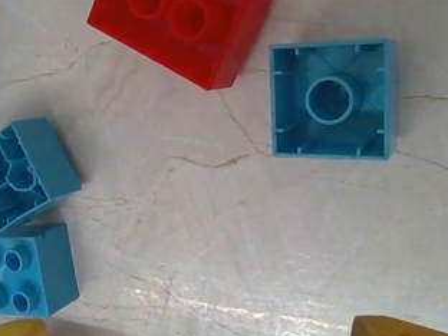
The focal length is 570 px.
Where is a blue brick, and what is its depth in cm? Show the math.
Pixel: (333, 88)
Opposite edges: (272, 99), (394, 99)
Size in pixels = 394 - 272 = 122 px
Physical size ≈ 3.2 cm
Depth = focal length * physical size / size in pixels = 570 * 3.2 / 122 = 15.0 cm
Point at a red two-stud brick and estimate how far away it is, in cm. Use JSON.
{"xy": [184, 13], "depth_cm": 16.9}
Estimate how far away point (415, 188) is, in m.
0.17
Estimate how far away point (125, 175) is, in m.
0.21
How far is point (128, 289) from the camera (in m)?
0.22
